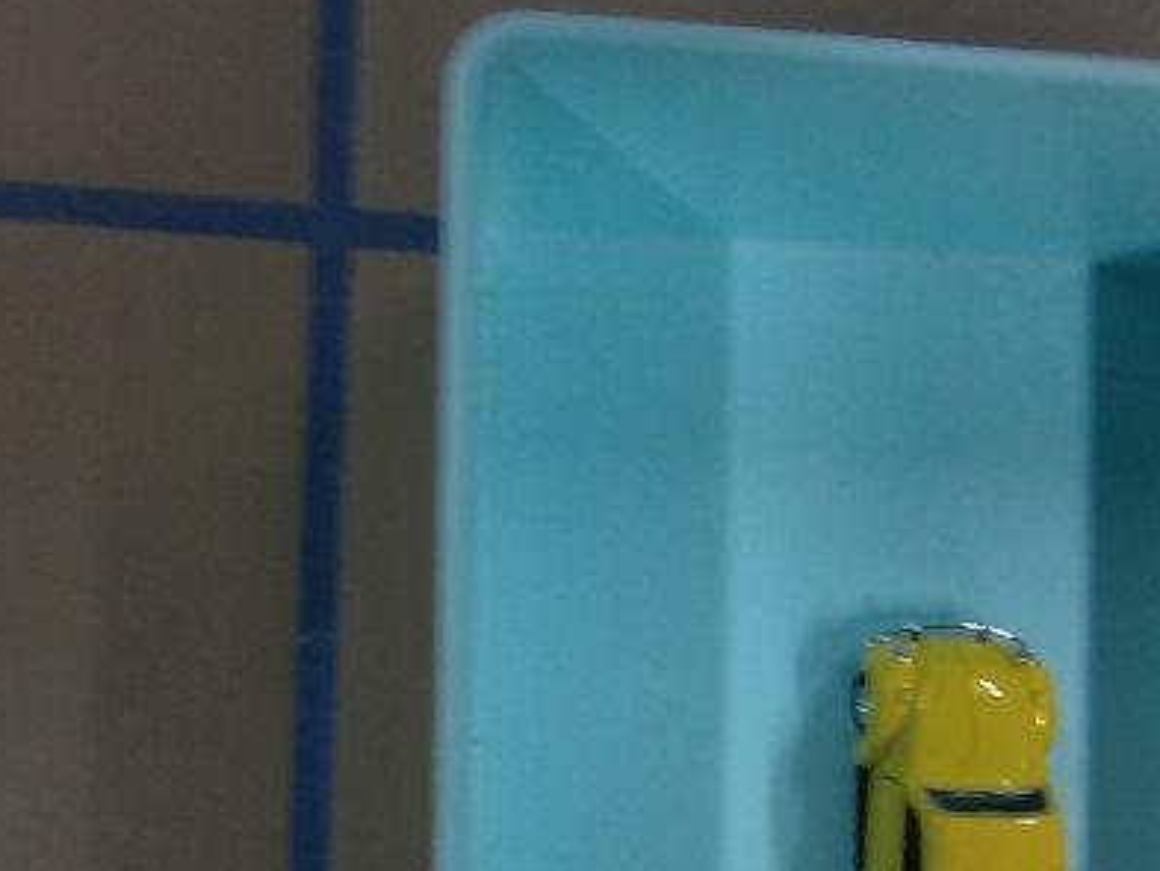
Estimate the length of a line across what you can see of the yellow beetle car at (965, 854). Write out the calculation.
Real size ≈ 5.0 cm
Opposite edges: (857, 854), (1067, 854)
Size in the image = 1067 − 857 = 210 px
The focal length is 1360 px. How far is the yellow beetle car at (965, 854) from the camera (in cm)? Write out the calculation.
Distance = focal length × real size / size in the image = 1360 × 5.0 / 210 = 32.4 cm
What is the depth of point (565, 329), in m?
0.345
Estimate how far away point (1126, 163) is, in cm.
30.8
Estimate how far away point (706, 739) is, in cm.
34.7
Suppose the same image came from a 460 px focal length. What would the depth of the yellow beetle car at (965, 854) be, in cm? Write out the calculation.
Distance = focal length × real size / size in the image = 460 × 5.0 / 210 = 11.0 cm
